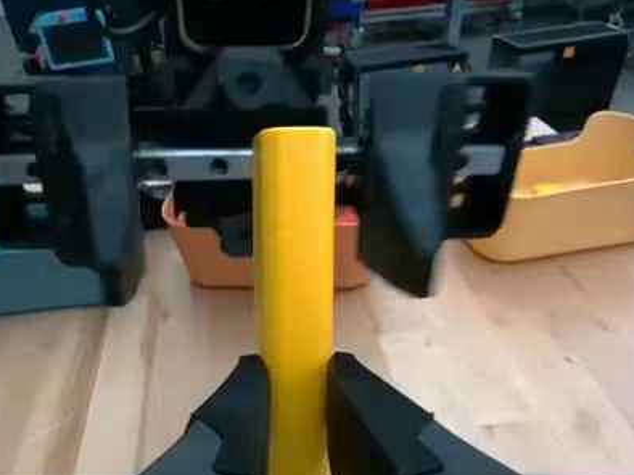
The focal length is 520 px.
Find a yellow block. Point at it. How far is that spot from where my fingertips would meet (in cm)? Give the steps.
Where the fingertips would meet: at (294, 377), depth ≈ 10.9 cm
Yellow block: at (293, 237), depth ≈ 10.0 cm
Ahead = object depth − fingertip depth = 10.0 − 10.9 = -0.9 cm
Right of the fingertips ≈ -0.1 cm
Down from the fingertips ≈ -2.8 cm
Distance = √(ahead² + right² + down²) = √((-0.9)² + (-0.1)² + (-2.8)²) = 2.9 cm
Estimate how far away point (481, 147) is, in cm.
17.5
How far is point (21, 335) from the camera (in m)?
0.48
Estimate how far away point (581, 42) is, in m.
1.99
